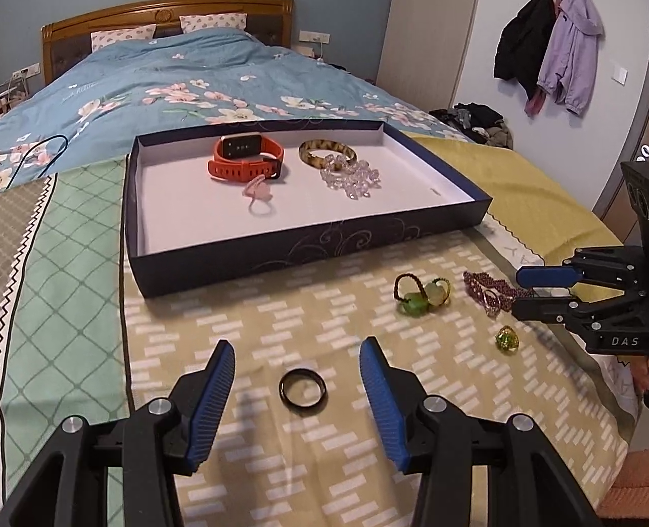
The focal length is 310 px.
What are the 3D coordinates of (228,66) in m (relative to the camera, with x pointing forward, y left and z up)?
(1.186, 0.425, 0.921)

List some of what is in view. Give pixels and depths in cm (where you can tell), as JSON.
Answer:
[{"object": "dark blue tray", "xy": [293, 253], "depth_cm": 18.7}, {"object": "tortoiseshell bangle", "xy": [329, 146]}, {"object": "orange watch", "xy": [245, 156]}, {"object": "black ring", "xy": [283, 395]}, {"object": "pink ring", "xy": [257, 193]}]

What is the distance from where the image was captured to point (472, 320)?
190 mm

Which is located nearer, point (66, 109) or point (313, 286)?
point (313, 286)

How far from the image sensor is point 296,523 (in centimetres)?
9.1

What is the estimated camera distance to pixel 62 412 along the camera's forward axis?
0.09 m

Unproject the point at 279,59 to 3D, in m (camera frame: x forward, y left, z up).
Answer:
(1.412, 0.220, 1.107)

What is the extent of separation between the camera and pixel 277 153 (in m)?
0.29

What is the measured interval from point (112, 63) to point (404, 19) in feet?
6.98

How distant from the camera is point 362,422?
5.15 inches

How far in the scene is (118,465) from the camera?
56mm

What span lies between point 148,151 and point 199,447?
0.28 metres

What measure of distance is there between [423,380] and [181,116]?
55.9cm

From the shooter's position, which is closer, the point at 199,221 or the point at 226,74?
the point at 199,221

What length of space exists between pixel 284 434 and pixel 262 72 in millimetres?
1287

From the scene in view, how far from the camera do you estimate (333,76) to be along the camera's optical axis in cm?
114.6

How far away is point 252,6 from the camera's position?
5.098 feet

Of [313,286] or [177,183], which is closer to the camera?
[313,286]
